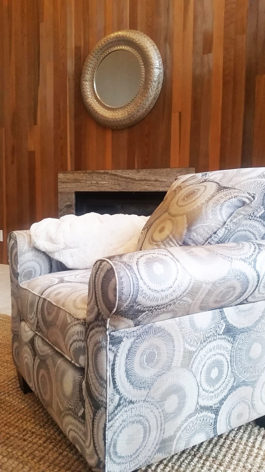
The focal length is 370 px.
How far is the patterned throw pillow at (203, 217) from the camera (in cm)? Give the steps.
Opposite edges: (138, 249), (254, 196)
Physical span: about 35.3 cm
Span in the image = sqrt((254 - 138)^2 + (249 - 196)^2) = 128 px
Distance from the camera = focal length * physical span / span in the image = 370 * 35.3 / 128 = 102.0 cm
